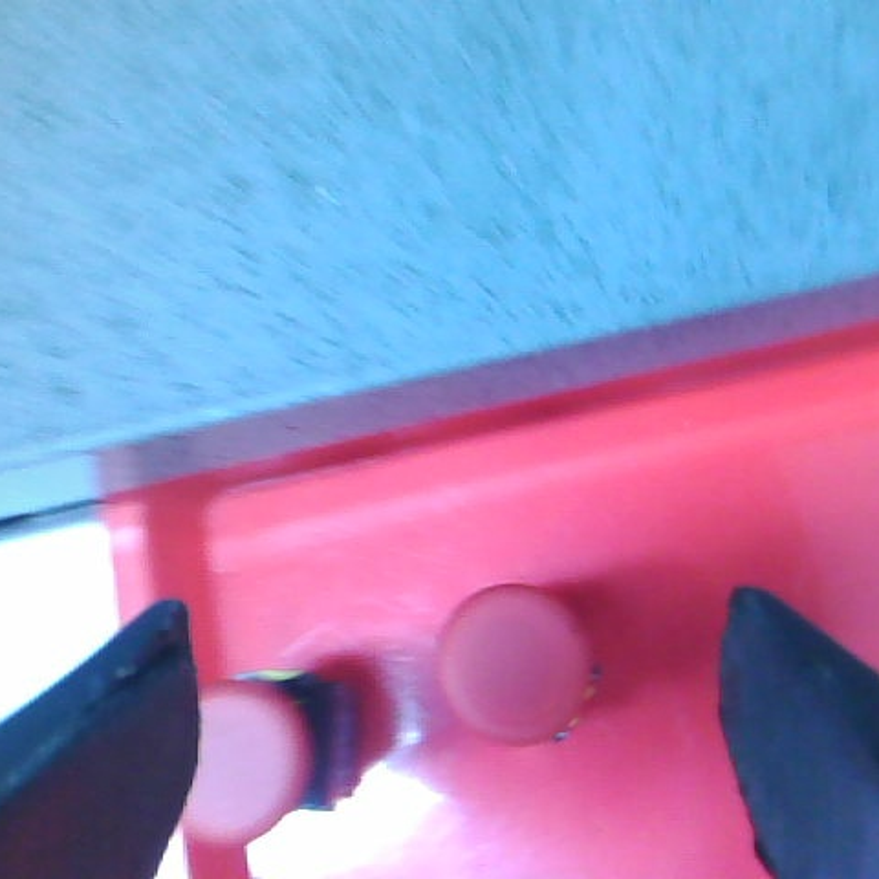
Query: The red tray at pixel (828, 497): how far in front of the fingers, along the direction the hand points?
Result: 17.4 centimetres from the fingertips.
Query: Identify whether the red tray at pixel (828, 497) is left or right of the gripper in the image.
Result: Looks like right.
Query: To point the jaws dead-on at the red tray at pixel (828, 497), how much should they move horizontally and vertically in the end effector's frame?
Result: The gripper should go 11.8 centimetres right and 5.8 centimetres down.
